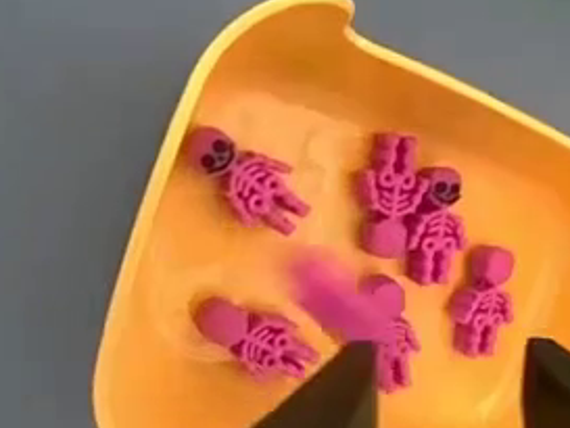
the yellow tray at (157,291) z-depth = 18 cm
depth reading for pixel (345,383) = 9 cm
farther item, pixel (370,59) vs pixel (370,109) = pixel (370,109)
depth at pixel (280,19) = 13 cm
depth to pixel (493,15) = 20 cm
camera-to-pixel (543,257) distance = 21 cm
